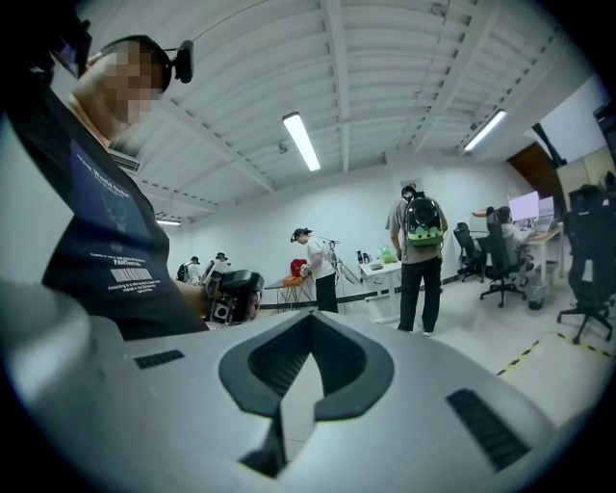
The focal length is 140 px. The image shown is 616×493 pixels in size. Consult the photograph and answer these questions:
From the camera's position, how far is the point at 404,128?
1957 mm

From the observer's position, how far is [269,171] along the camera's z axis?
289.1cm

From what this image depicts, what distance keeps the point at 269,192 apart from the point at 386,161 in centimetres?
282.5

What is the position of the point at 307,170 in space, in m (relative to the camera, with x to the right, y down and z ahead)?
(-0.055, -1.652, 3.147)

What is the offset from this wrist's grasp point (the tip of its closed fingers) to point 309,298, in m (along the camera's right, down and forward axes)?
(-0.003, 1.210, 3.003)

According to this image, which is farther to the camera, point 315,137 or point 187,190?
point 187,190

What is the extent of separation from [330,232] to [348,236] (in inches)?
15.46

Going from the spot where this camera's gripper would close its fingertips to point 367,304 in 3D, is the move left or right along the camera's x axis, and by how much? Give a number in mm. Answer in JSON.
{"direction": "right", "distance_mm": 1092}

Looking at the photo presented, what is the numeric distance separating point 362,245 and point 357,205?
0.838 metres

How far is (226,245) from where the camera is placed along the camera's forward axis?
3.668 meters

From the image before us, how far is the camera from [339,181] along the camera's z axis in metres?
3.055

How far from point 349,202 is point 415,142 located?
1932mm

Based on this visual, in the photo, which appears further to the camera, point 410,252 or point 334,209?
point 334,209

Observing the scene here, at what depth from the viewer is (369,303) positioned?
254.7 cm

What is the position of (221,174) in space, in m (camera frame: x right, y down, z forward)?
(-1.807, -1.390, 2.554)

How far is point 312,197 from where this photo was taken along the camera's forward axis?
3185 millimetres

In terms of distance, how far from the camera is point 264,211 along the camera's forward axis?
3.460 m

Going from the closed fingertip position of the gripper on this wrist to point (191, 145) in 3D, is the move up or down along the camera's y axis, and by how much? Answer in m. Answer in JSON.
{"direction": "up", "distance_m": 1.509}

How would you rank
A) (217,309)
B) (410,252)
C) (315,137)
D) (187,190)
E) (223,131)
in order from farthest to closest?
(187,190) > (315,137) > (223,131) > (410,252) > (217,309)

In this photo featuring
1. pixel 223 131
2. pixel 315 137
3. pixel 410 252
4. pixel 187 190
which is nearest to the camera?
pixel 410 252

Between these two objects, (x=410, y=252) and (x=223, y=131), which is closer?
(x=410, y=252)

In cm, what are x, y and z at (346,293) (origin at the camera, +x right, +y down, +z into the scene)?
(77.1, 105.7, 287.2)

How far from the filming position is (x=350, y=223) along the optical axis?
2.948m

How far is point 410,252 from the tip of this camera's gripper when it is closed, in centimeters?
154.2

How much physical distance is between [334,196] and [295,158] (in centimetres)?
113.7

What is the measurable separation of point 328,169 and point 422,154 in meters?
2.206

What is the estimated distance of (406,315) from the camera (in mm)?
1339
